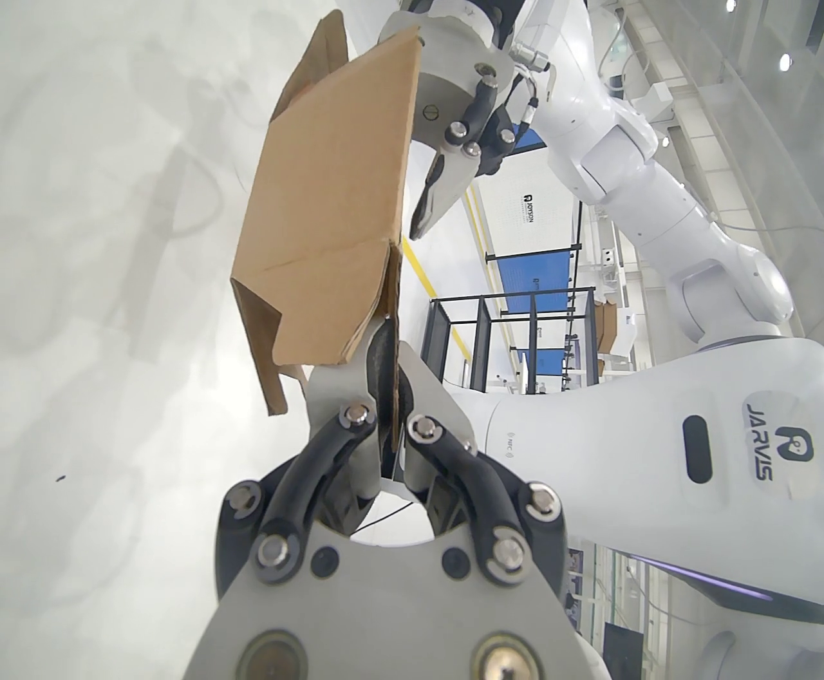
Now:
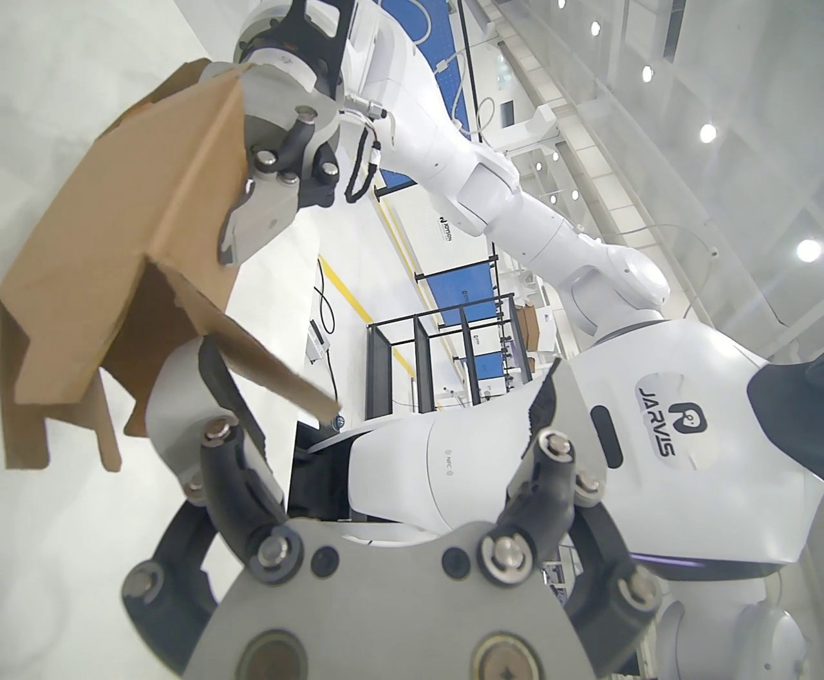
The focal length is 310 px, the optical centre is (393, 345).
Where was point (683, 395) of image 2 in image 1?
[794, 419]
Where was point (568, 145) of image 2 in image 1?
[682, 130]
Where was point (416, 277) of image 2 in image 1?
[486, 257]
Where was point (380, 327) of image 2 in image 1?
[443, 303]
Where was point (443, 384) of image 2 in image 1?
[497, 372]
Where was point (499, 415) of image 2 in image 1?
[572, 409]
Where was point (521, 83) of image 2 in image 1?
[637, 56]
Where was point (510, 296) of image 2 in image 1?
[590, 290]
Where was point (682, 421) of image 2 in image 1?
[788, 446]
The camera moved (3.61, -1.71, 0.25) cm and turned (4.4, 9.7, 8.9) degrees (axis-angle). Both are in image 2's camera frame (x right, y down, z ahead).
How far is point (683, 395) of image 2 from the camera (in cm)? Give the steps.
Same point in image 1: (794, 419)
Lens distortion: too large to triangulate
Estimated depth ≈ 30.5 cm
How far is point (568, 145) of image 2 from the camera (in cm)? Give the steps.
Same point in image 1: (682, 130)
Lens distortion: too large to triangulate
Estimated depth ≈ 465.6 cm
